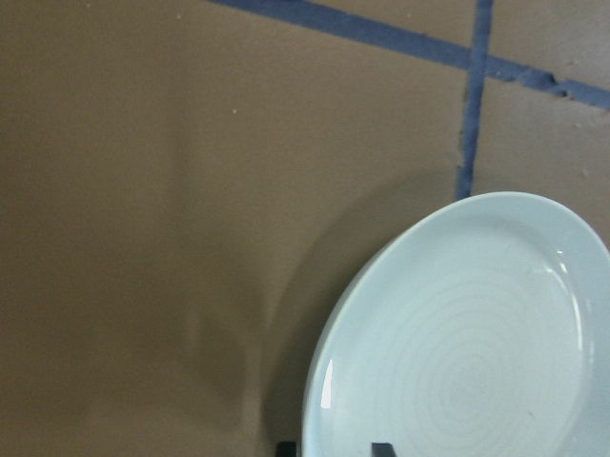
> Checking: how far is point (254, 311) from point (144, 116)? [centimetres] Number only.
8.0
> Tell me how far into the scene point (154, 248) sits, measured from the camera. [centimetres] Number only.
15.2
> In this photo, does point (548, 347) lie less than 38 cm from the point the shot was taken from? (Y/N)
Y
